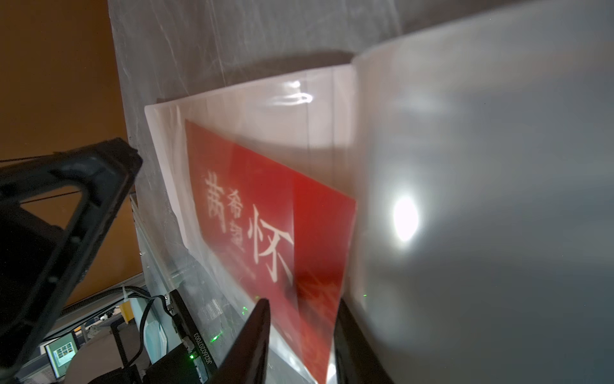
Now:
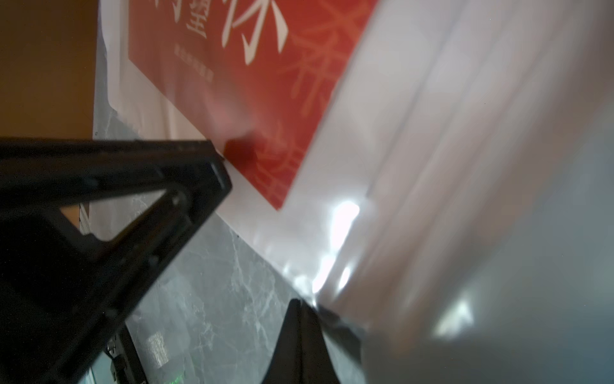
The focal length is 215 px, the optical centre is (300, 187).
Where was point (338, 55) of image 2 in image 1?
moved
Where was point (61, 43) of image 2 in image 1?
[89, 63]
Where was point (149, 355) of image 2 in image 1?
[197, 313]
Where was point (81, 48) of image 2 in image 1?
[105, 64]
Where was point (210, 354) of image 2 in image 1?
[236, 309]
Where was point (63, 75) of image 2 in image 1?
[96, 90]
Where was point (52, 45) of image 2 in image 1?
[83, 66]
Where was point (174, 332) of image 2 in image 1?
[210, 294]
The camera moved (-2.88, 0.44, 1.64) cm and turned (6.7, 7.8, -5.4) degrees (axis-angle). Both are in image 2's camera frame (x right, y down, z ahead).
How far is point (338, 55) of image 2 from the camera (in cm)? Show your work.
Same point in image 1: it moved, so can't triangulate
Estimated depth: about 6.5 cm
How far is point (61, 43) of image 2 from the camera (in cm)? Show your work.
Same point in image 1: (89, 63)
Lens distortion: small, but non-square pixels can throw off triangulation
Estimated depth: about 24.2 cm
